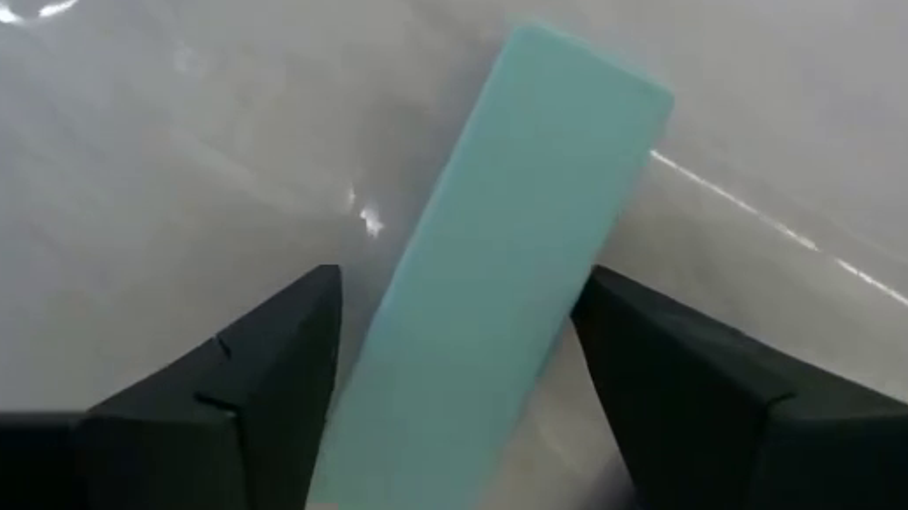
Tell me the sideways distance I'd have to cover to line up with the long teal block at (519, 255).
=> Right: 5 mm
which way in the cam pic up or down so the jaws face the long teal block at (519, 255)
=> Up
Say the depth of the long teal block at (519, 255).
=> 90 mm
